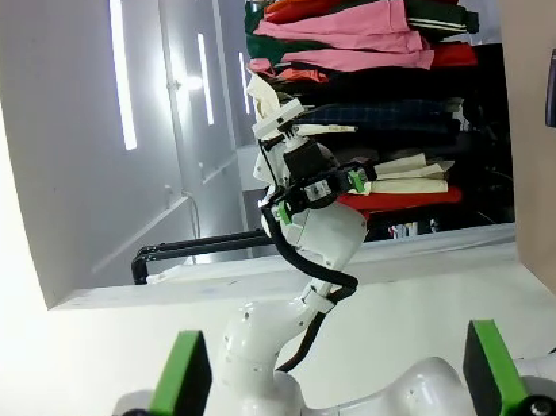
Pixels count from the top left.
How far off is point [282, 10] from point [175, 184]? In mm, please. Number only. 2268
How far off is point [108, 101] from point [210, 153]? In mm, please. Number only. 2019
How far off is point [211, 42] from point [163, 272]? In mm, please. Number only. 3460
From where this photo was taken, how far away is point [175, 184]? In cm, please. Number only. 383.7
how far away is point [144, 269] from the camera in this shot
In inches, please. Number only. 90.8
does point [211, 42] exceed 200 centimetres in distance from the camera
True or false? True
